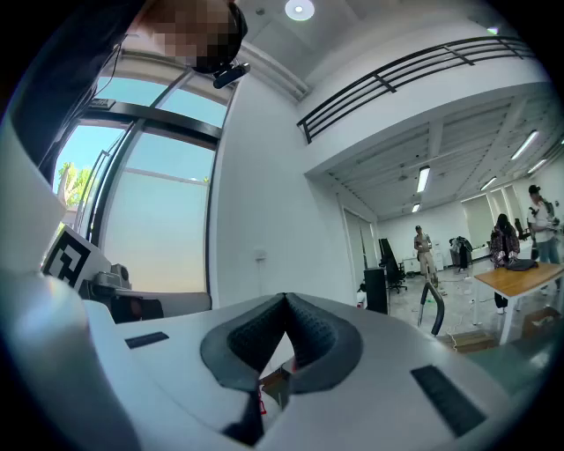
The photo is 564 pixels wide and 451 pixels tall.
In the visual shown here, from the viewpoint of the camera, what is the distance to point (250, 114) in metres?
1.405

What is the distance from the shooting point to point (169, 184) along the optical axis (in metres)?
0.959

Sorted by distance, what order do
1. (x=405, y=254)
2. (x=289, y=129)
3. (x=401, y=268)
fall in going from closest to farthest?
(x=289, y=129) → (x=401, y=268) → (x=405, y=254)

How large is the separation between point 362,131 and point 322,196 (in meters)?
1.131

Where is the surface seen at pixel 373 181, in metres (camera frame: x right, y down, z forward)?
(1.970, -1.034, 2.588)

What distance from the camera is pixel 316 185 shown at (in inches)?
82.60

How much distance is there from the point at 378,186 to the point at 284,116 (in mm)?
2626

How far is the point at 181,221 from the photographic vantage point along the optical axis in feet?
3.259

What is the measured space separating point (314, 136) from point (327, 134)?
477mm

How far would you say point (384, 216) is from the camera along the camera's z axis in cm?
511.9

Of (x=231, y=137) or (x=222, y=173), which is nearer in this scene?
(x=222, y=173)

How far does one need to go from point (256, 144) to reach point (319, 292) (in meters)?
1.909

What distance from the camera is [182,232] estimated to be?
981mm

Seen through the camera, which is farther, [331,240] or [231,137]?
[331,240]

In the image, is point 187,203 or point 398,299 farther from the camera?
point 398,299

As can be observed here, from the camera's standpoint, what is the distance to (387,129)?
1026mm

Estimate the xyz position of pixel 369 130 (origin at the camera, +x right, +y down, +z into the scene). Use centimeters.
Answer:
(95.4, -110.6, 115.9)

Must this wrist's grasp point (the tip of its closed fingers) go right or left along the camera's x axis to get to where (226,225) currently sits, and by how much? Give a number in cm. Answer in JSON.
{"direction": "left", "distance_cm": 43.9}

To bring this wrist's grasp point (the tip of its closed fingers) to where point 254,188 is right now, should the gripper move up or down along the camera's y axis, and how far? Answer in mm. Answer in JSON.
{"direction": "up", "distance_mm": 426}

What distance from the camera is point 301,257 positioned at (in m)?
1.427

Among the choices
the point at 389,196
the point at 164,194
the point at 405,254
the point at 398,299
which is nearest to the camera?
the point at 164,194

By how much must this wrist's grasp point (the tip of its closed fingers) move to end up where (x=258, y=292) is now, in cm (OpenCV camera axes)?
(-21.1, 46.2, 87.7)

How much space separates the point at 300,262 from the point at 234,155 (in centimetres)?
126.6

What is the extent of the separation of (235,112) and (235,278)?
181.7 cm

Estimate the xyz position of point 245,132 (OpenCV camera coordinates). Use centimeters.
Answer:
(-46.0, -107.8, 127.5)

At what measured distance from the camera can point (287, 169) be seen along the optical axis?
1.640 m

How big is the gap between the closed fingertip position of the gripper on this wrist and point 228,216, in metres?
0.972
